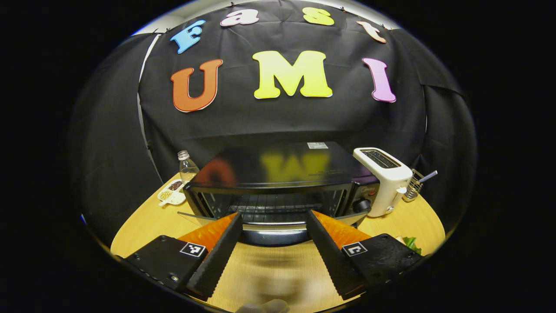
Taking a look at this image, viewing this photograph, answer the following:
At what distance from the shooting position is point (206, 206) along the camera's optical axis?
0.725 ft

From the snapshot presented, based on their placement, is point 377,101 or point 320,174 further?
point 377,101

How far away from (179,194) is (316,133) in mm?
613

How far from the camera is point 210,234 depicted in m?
0.09

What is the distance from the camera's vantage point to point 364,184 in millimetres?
172

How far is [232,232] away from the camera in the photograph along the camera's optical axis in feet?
0.36

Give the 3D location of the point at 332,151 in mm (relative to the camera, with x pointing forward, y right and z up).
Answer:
(291, 125, 21)

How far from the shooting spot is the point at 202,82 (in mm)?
492

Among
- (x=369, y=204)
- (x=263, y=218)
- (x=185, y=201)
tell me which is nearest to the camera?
(x=369, y=204)

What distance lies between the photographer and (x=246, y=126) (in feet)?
1.85

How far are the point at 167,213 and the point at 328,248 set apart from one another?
49.4cm

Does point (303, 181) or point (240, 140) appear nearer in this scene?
point (303, 181)

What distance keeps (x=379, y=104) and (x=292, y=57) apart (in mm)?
479

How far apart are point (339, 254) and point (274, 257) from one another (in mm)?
244

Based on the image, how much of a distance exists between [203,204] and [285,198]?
0.681ft

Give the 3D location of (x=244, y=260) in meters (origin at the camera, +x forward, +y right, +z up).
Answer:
(0.220, -0.069, -0.251)

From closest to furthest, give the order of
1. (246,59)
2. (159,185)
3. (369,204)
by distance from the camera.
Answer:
(369,204) < (246,59) < (159,185)

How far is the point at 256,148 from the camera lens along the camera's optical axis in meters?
0.34

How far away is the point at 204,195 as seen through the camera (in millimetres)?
216

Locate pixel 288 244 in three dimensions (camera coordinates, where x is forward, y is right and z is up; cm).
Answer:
(14.7, 1.5, -12.5)

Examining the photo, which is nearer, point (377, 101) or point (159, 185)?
point (377, 101)

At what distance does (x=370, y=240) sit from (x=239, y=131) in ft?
1.93

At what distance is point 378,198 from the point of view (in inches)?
10.08
